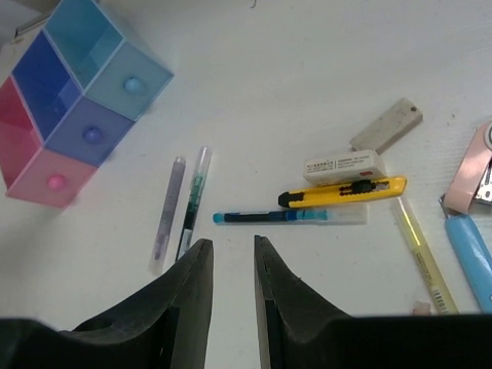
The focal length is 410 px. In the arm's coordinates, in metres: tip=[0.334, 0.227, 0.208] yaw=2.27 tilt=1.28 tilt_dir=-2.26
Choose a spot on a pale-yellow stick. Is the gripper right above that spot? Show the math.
Pale-yellow stick: at (425, 268)
Spot straight below the gripper: (373, 293)
Gap right in the picture ≈ 0.039 m
Gap up in the picture ≈ 0.013 m
Picture right, in the arm's axes = (cos(yaw), sin(yaw)) = (cos(2.27), sin(2.27)) = (-0.644, 0.765)
Picture up, in the arm's axes = (-sin(yaw), cos(yaw)) = (-0.765, -0.644)
Move = gap right × picture right + gap up × picture up = 0.039 × (-0.644, 0.765) + 0.013 × (-0.765, -0.644) = (-0.035, 0.021) m
Goal = tip + move = (0.334, 0.227) + (-0.035, 0.021) = (0.299, 0.248) m
Length of the move = √((-0.035)² + 0.021²) = 0.041 m
Lined up (within 0.02 m)? 0.041 ≥ 0.02, so no
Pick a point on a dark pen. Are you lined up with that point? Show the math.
Dark pen: at (266, 216)
Spot straight below the gripper: (373, 293)
Gap right in the picture ≈ -0.080 m
Gap up in the picture ≈ 0.070 m
Picture right, in the arm's axes = (cos(yaw), sin(yaw)) = (cos(2.27), sin(2.27)) = (-0.644, 0.765)
Picture up, in the arm's axes = (-sin(yaw), cos(yaw)) = (-0.765, -0.644)
Move = gap right × picture right + gap up × picture up = -0.080 × (-0.644, 0.765) + 0.070 × (-0.765, -0.644) = (-0.002, -0.106) m
Goal = tip + move = (0.334, 0.227) + (-0.002, -0.106) = (0.332, 0.121) m
Length of the move = √((-0.002)² + (-0.106)²) = 0.106 m
Lined up (within 0.02 m)? 0.106 ≥ 0.02, so no
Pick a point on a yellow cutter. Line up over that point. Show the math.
Yellow cutter: at (343, 192)
Spot straight below the gripper: (373, 293)
Gap right in the picture ≈ -0.012 m
Gap up in the picture ≈ 0.076 m
Picture right, in the arm's axes = (cos(yaw), sin(yaw)) = (cos(2.27), sin(2.27)) = (-0.644, 0.765)
Picture up, in the arm's axes = (-sin(yaw), cos(yaw)) = (-0.765, -0.644)
Move = gap right × picture right + gap up × picture up = -0.012 × (-0.644, 0.765) + 0.076 × (-0.765, -0.644) = (-0.050, -0.058) m
Goal = tip + move = (0.334, 0.227) + (-0.050, -0.058) = (0.284, 0.169) m
Length of the move = √((-0.050)² + (-0.058)²) = 0.077 m
Already lined up (within 0.02 m)? 0.077 ≥ 0.02, so no
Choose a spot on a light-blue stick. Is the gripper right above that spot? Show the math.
Light-blue stick: at (481, 264)
Spot straight below the gripper: (373, 293)
Gap right in the picture ≈ 0.073 m
Gap up in the picture ≈ 0.012 m
Picture right, in the arm's axes = (cos(yaw), sin(yaw)) = (cos(2.27), sin(2.27)) = (-0.644, 0.765)
Picture up, in the arm's axes = (-sin(yaw), cos(yaw)) = (-0.765, -0.644)
Move = gap right × picture right + gap up × picture up = 0.073 × (-0.644, 0.765) + 0.012 × (-0.765, -0.644) = (-0.056, 0.048) m
Goal = tip + move = (0.334, 0.227) + (-0.056, 0.048) = (0.278, 0.275) m
Length of the move = √((-0.056)² + 0.048²) = 0.074 m
Lined up (within 0.02 m)? 0.074 ≥ 0.02, so no
